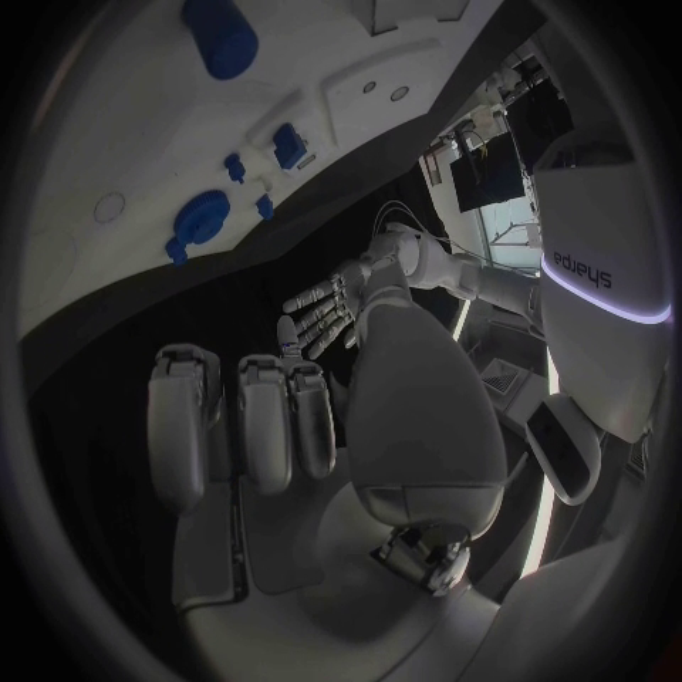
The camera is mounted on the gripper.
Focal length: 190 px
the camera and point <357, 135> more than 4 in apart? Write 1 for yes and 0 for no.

1

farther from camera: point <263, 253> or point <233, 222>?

It would be point <263, 253>.

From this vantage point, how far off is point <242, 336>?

26.6 in, roughly.

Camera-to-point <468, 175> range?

It's roughly 37.2 in from the lens.

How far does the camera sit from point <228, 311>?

Roughly 24.4 in.

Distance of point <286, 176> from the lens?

Maybe 8.1 in.

